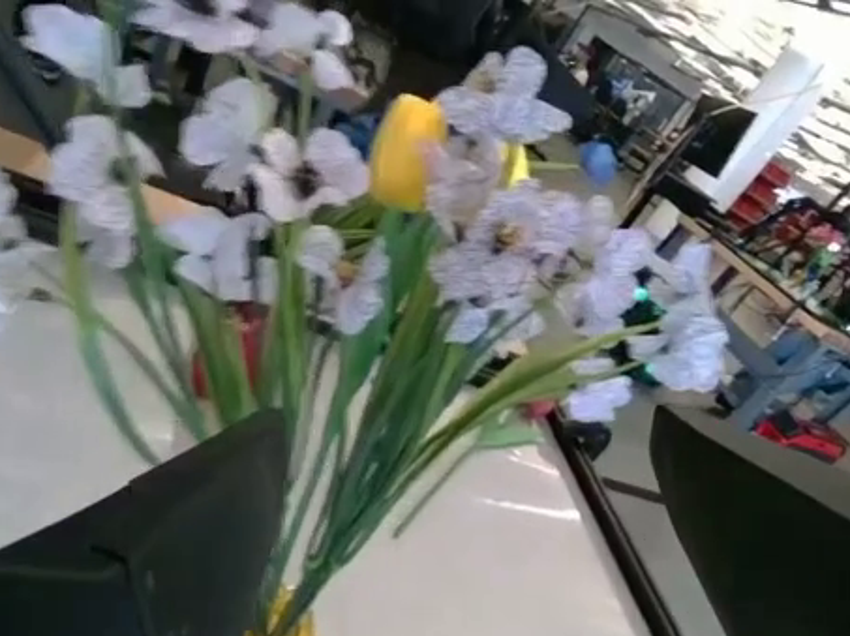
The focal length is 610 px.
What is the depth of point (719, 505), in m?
0.086
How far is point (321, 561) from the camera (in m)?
0.242
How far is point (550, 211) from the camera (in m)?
0.178
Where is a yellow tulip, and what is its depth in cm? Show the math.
Position in the image: (409, 130)
Edge pixels: (373, 142), (423, 158)
Size in pixels = sqrt((423 - 373)^2 + (158 - 142)^2) = 52 px
Physical size ≈ 2.0 cm
Depth = focal length * physical size / size in pixels = 610 * 2.0 / 52 = 23.5 cm
